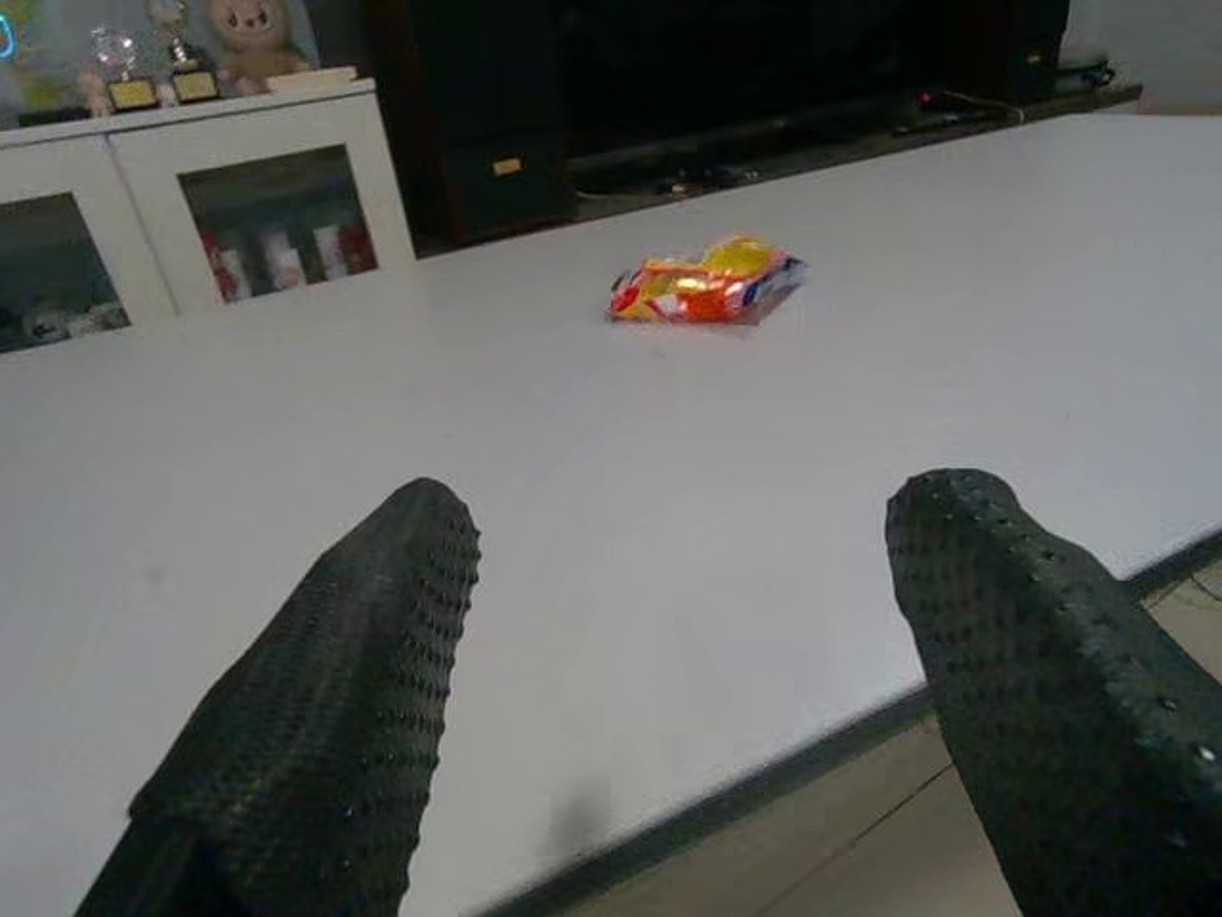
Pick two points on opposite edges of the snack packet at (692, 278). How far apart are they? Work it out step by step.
Physical span: about 12.8 cm
Edge pixels: (622, 277), (803, 281)
Apparent span = sqrt((803 - 622)^2 + (281 - 277)^2) = 181 px
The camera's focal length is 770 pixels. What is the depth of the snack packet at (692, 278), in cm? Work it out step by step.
Depth = focal length * physical span / apparent span = 770 * 12.8 / 181 = 54.5 cm
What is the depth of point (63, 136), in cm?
99.7
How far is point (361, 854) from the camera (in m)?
0.06
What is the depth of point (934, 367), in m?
0.40
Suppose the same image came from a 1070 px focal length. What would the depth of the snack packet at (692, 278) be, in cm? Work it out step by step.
Depth = focal length * physical span / apparent span = 1070 * 12.8 / 181 = 75.7 cm
